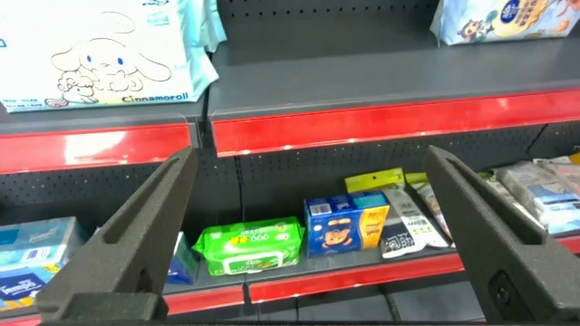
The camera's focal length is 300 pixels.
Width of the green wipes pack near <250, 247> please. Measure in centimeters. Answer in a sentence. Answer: The green wipes pack near <250, 247> is roughly 9.9 centimeters across.
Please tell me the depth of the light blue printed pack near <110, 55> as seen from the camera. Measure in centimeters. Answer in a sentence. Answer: Relative to the camera, the light blue printed pack near <110, 55> sits at a depth of 30.0 centimeters.
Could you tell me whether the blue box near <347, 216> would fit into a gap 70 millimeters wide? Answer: No
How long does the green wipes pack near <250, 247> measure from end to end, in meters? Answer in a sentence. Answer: The estimated length of the green wipes pack near <250, 247> is 0.192 meters.
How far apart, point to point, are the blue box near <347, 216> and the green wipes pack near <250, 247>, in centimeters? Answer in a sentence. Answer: The segment joining the blue box near <347, 216> and the green wipes pack near <250, 247> has a length of 19.3 centimeters.
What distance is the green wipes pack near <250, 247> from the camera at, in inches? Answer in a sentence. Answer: The depth of the green wipes pack near <250, 247> is 22.3 inches.
